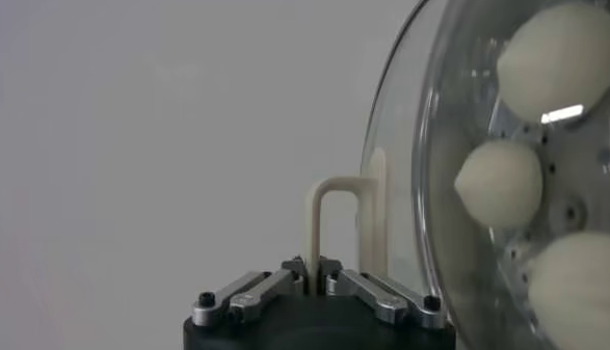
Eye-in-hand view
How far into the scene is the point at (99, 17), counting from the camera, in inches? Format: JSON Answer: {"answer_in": 20.2}
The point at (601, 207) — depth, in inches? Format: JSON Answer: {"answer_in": 8.8}
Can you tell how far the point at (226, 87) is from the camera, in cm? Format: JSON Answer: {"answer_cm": 52.5}
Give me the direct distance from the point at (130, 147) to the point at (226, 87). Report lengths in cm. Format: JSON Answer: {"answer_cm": 17.0}
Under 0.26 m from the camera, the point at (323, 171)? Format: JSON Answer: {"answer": false}
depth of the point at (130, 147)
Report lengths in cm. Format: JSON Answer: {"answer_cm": 50.5}
